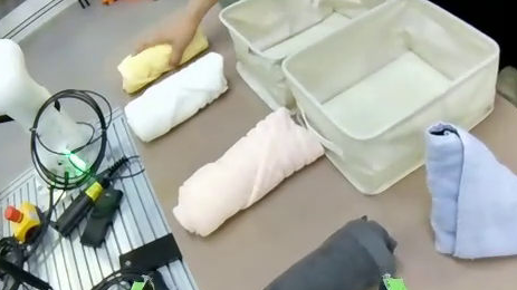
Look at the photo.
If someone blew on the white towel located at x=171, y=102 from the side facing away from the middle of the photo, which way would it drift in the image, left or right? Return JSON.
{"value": "right"}
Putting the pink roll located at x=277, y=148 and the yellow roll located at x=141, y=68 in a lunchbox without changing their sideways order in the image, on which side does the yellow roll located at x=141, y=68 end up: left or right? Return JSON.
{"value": "left"}
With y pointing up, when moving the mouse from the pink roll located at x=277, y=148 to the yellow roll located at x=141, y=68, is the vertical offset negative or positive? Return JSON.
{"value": "positive"}
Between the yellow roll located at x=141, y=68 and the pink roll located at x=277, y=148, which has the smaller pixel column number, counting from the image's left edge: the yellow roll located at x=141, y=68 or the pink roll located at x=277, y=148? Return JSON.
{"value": "the yellow roll"}
